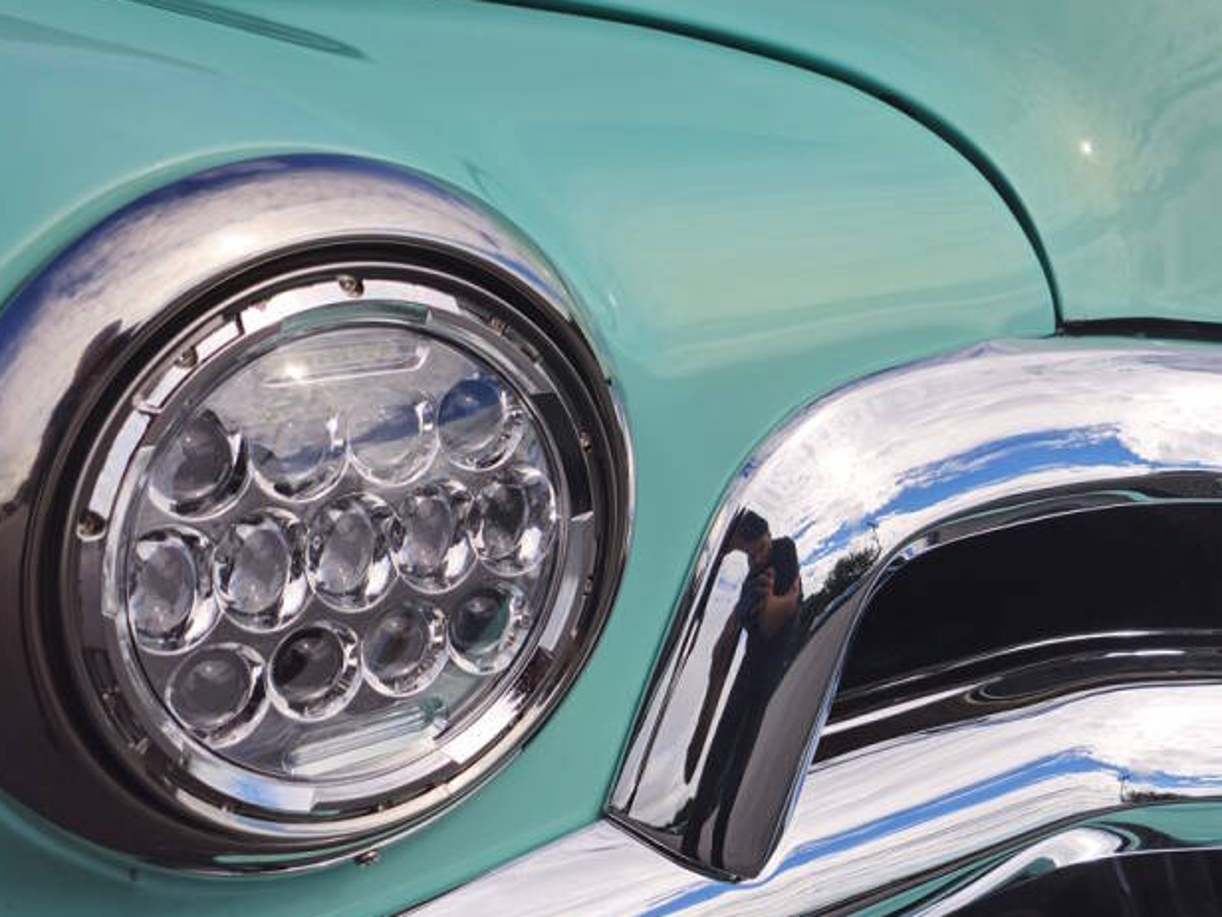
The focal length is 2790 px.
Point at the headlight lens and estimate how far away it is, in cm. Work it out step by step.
Location: (336, 548)
Opposite edges: (165, 790), (510, 302)
Size in pixels = sqrt((510 - 165)**2 + (790 - 302)**2) = 598 px
Physical size ~ 19.6 cm
Distance = focal length * physical size / size in pixels = 2790 * 19.6 / 598 = 91.4 cm
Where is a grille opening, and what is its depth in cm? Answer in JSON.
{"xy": [1185, 594], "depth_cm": 136.6}
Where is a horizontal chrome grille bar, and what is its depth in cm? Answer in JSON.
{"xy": [869, 852], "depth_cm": 105.2}
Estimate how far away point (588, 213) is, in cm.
99.5
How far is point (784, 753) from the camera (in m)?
1.023
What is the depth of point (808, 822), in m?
1.045
